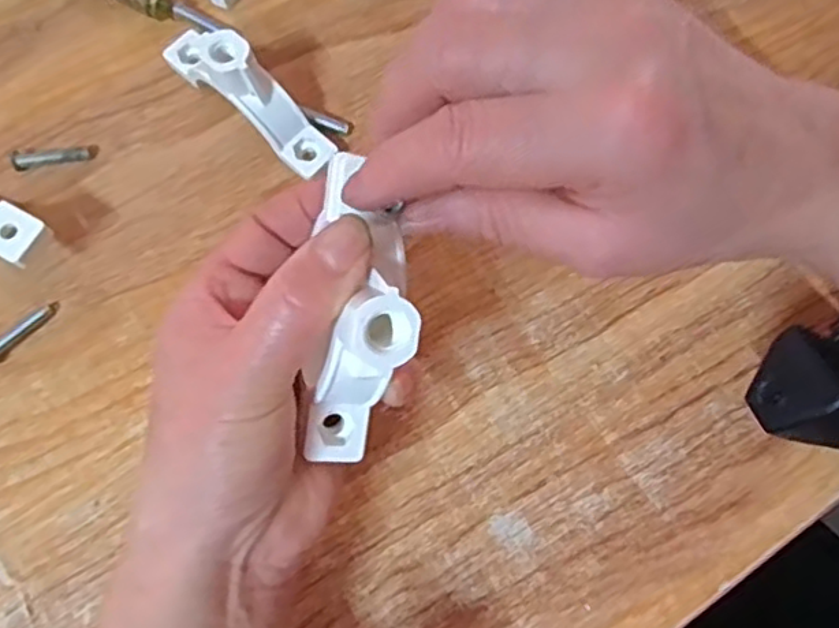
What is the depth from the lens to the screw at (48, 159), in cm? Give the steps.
Edges: (9, 163), (96, 155)
Physical size parallel to the image plane ~ 3.6 cm
Apparent size = sqrt((96 - 9)**2 + (163 - 155)**2) = 87 px
Focal length ~ 760 px
Depth = focal length * physical size / apparent size = 760 * 3.6 / 87 = 31.4 cm
